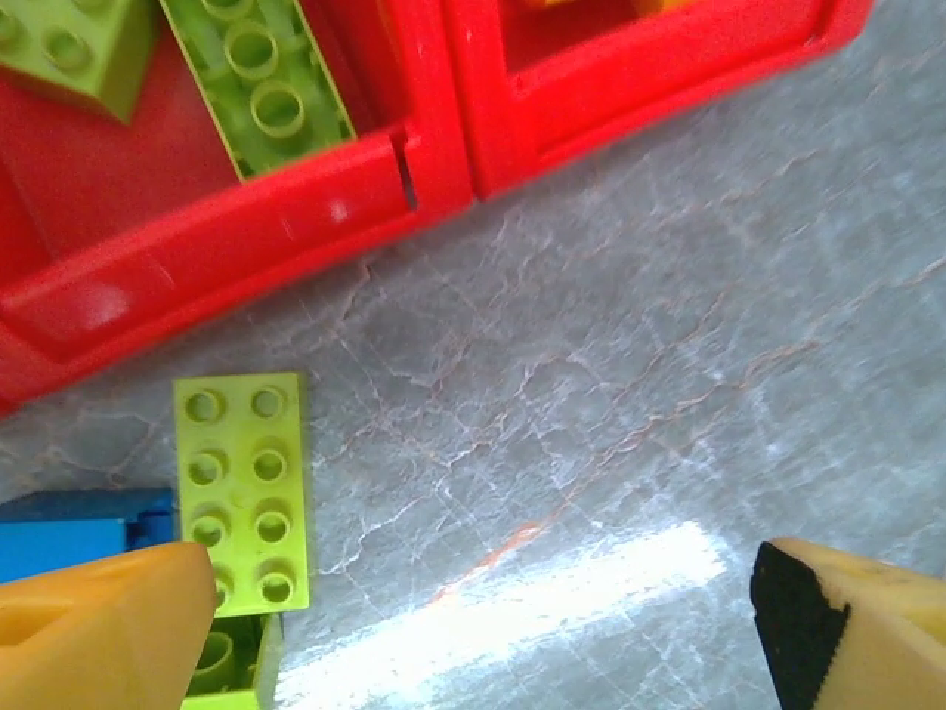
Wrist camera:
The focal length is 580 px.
gripper too close to the blue lego at pixel [50, 528]. which way should it move sideways, left or right?
Right.
In the frame, which way do you look from the red tray at pixel [556, 80] to find the blue lego at pixel [50, 528]: down or up?
Down.
Horizontally in the image, is the red tray at pixel [556, 80] on the left or the right of the lime green lego at pixel [241, 451]?
Right.
